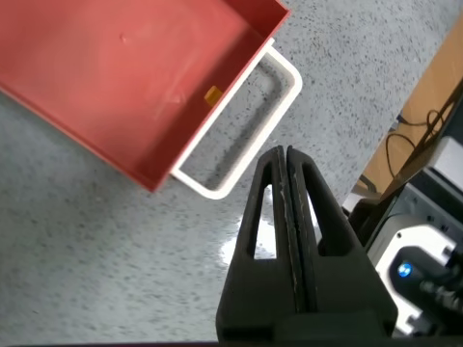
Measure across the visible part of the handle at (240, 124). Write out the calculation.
Real size ~ 14.8 cm
Endpoints: (193, 189), (287, 62)
Apparent size = sqrt((287 - 193)**2 + (189 - 62)**2) = 158 px
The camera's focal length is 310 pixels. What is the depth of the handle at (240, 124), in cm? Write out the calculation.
Distance = focal length * real size / apparent size = 310 * 14.8 / 158 = 29.0 cm
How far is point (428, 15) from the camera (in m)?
0.388
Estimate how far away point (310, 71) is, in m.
0.340
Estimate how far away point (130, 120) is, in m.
0.285
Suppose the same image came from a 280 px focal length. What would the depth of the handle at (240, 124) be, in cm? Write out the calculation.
Distance = focal length * real size / apparent size = 280 * 14.8 / 158 = 26.2 cm
